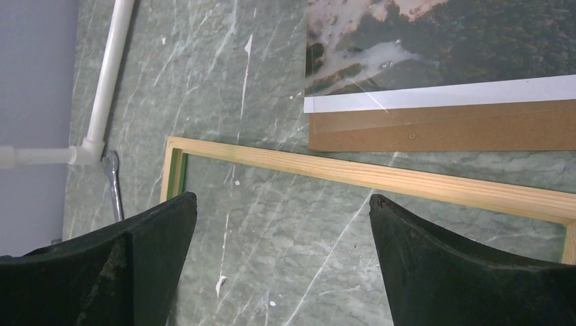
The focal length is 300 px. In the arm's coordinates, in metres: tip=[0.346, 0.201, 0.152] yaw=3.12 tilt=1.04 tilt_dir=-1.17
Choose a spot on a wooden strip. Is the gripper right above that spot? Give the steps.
Wooden strip: pixel (541, 204)
Where the gripper would land: (370, 188)
Offset right in the picture ≈ 0.112 m
Offset up in the picture ≈ -0.007 m
Picture right, in the arm's axes = (cos(yaw), sin(yaw)) = (cos(3.12), sin(3.12)) = (-1.000, 0.022)
Picture up, in the arm's axes = (-sin(yaw), cos(yaw)) = (-0.022, -1.000)
Move = offset right * picture right + offset up * picture up = 0.112 * (-1.000, 0.022) + (-0.007) * (-0.022, -1.000) = (-0.112, 0.009) m
Target = tip + move = (0.346, 0.201) + (-0.112, 0.009) = (0.234, 0.210) m
Distance to move = sqrt((-0.112)^2 + 0.009^2) = 0.112 m
Lined up (within 0.02 m)? 0.112 >= 0.02, so no
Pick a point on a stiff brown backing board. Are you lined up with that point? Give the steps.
Stiff brown backing board: pixel (534, 130)
Where the gripper would land: (370, 188)
Offset right in the picture ≈ 0.111 m
Offset up in the picture ≈ 0.041 m
Picture right, in the arm's axes = (cos(yaw), sin(yaw)) = (cos(3.12), sin(3.12)) = (-1.000, 0.022)
Picture up, in the arm's axes = (-sin(yaw), cos(yaw)) = (-0.022, -1.000)
Move = offset right * picture right + offset up * picture up = 0.111 * (-1.000, 0.022) + 0.041 * (-0.022, -1.000) = (-0.112, -0.039) m
Target = tip + move = (0.346, 0.201) + (-0.112, -0.039) = (0.234, 0.162) m
Distance to move = sqrt((-0.112)^2 + (-0.039)^2) = 0.119 m
Lined up (within 0.02 m)? 0.119 >= 0.02, so no
